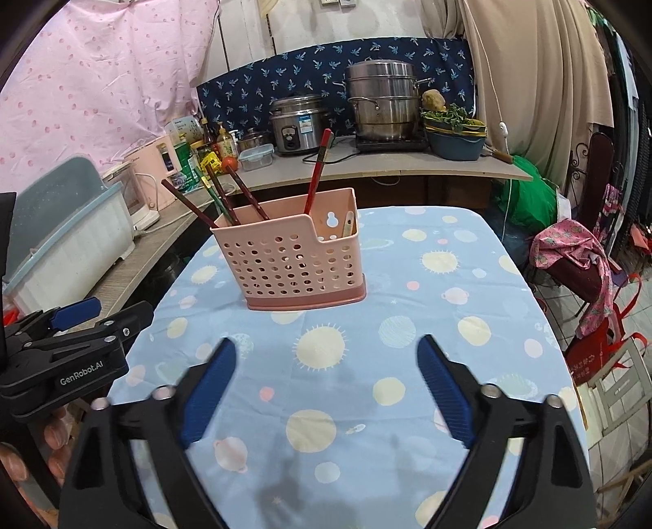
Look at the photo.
**Find the real distance, not the image one, between the point at 415,239 and the point at 139,267. Use inches.**
22.4 inches

**I'd like the distance from the camera to the point at 396,237. Use inches.**
18.2 inches

**From the camera's point of view, which is nearer: the point at 415,239 or the point at 237,256?**
the point at 237,256

**Looking at this photo, is the point at 503,275 or the point at 139,267 farther from where the picture was taken?**
the point at 139,267

**In this picture, how far from the camera is the point at 374,128 in inches?**
31.8 inches

**Measure the point at 396,237 to the point at 503,275, straight line. Use inches.**
8.3 inches

**Is the point at 430,297 less than 30 inches from the camera? (Y/N)**
Y

